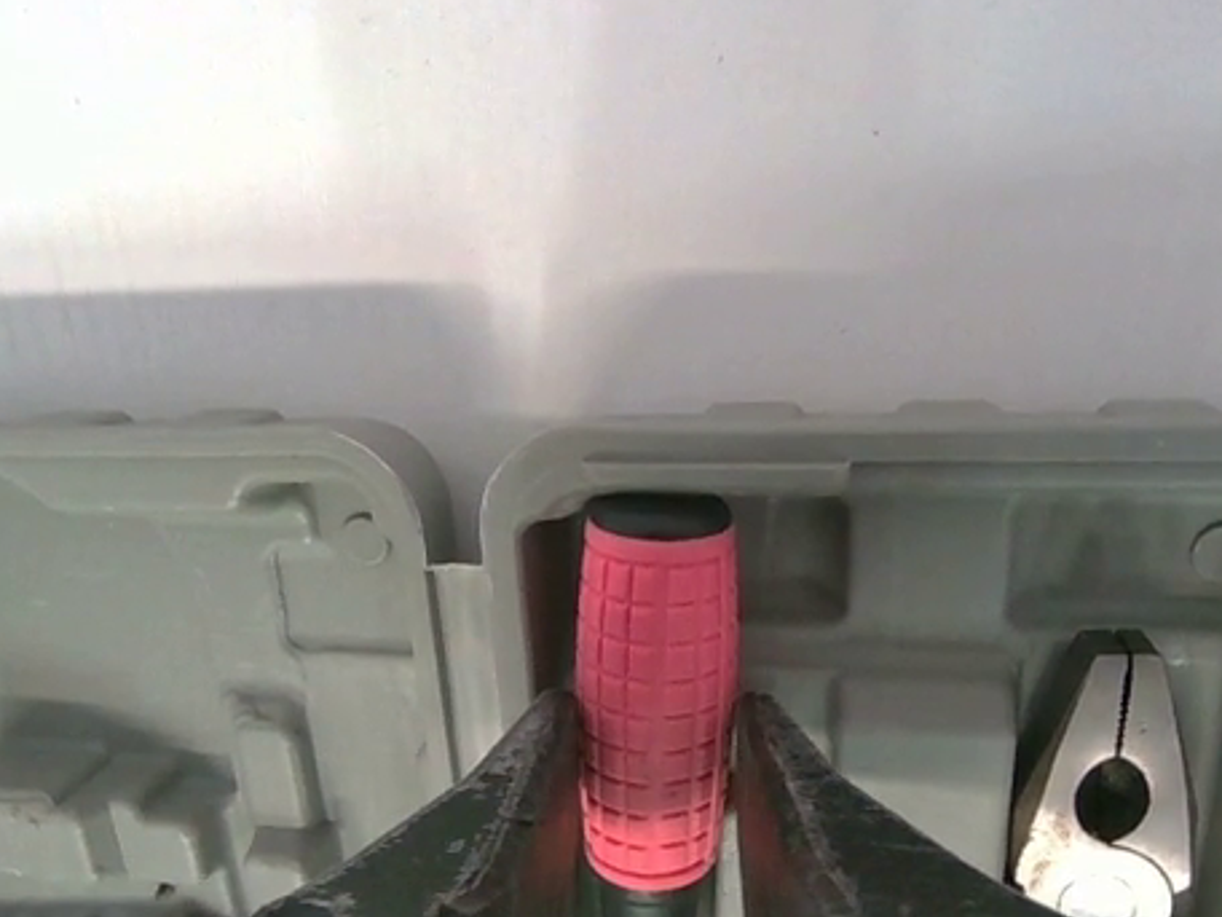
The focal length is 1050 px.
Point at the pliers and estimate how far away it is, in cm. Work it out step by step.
Pixel: (1108, 805)
Edges: (1025, 778), (1185, 778)
Size in pixels = 1185 − 1025 = 160 px
Actual size ≈ 2.1 cm
Distance from the camera = focal length × actual size / size in pixels = 1050 × 2.1 / 160 = 13.8 cm
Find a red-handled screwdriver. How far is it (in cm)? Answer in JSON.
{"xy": [655, 636], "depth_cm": 13.1}
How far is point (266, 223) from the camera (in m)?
0.15
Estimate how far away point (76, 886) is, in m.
0.19
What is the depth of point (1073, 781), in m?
0.14
